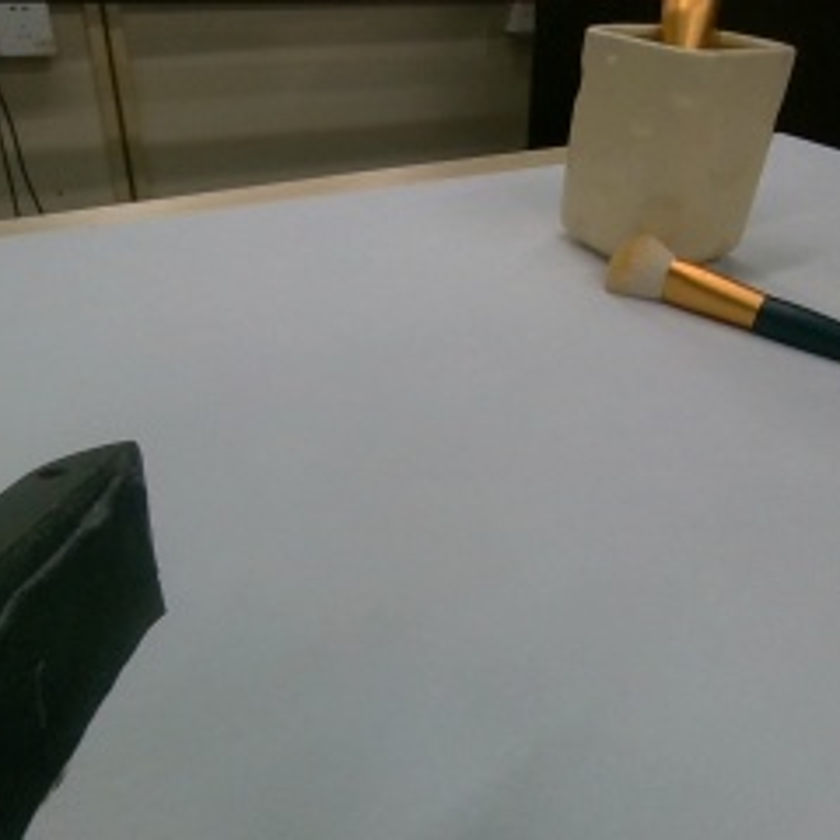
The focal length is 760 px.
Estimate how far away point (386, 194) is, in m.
0.49
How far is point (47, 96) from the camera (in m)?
1.31
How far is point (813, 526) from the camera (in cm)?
24.1
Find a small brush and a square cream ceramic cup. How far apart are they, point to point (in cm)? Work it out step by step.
Small brush: pixel (649, 274), depth ≈ 36.6 cm
Square cream ceramic cup: pixel (673, 106), depth ≈ 34.8 cm
Gap in the image plane ≈ 7.4 cm
Depth gap = 36.6 - 34.8 = 1.8 cm
Straight-line distance = √(gap in the image plane² + depth gap²) = √(7.4² + 1.8²) = 7.6 cm
